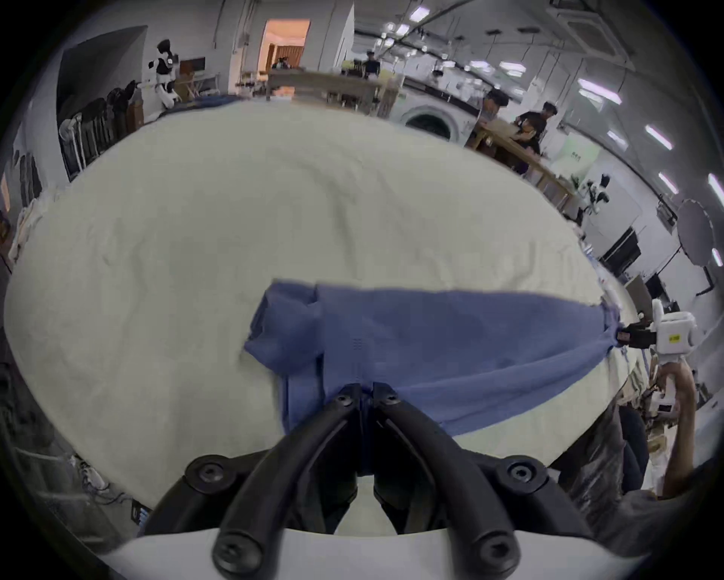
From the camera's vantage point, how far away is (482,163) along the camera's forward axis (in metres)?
0.700

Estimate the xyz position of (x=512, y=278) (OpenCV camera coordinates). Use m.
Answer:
(0.201, -0.017, 0.243)

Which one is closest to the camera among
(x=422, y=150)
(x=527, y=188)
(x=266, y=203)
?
(x=266, y=203)

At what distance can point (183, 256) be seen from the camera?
5.52 inches

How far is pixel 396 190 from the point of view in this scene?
0.282 m

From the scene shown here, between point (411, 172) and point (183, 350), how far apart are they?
0.408 meters

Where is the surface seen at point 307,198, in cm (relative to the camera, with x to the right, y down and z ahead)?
(-6.1, -10.2, 22.0)

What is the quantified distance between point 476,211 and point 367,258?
264 mm

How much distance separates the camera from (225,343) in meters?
0.120

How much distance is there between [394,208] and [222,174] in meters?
0.229

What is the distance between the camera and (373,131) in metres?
0.499

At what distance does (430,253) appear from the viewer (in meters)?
0.217

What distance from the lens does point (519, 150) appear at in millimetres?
1150

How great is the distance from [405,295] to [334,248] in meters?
0.075

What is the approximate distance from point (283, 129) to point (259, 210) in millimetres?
325

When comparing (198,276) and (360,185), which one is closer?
(198,276)

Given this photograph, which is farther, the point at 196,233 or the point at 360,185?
the point at 360,185

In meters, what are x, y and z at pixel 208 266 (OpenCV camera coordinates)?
(-0.123, -0.019, 0.143)

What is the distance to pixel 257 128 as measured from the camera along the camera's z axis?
0.345m

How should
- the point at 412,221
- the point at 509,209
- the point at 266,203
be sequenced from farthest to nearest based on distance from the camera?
the point at 509,209 → the point at 412,221 → the point at 266,203

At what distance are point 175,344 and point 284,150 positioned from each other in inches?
12.61

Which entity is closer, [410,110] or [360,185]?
[360,185]

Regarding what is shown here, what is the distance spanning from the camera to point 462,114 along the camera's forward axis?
3.299 feet
